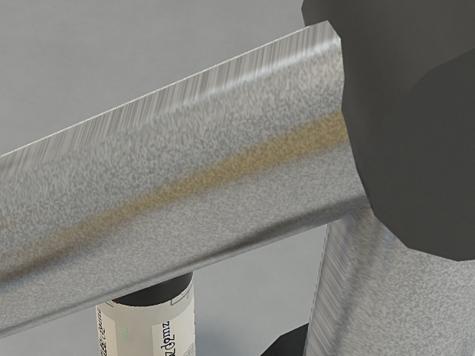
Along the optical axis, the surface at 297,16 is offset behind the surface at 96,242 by 76.9cm.
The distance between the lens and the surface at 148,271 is 59.1cm.
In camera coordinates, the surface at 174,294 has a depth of 88.3cm.
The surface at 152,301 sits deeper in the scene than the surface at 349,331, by 27.4cm.
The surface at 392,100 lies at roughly 48.5cm from the camera.
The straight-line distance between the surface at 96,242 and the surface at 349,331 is 12.2cm.
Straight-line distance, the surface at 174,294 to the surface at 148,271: 29.5cm.
